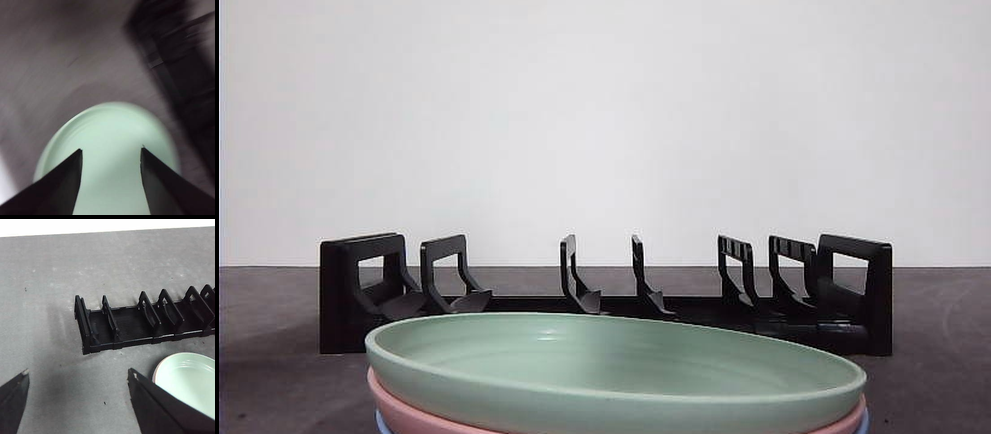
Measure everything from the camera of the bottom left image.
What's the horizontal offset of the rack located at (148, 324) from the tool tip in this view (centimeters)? right by 17.0 cm
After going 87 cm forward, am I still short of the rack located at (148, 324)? no
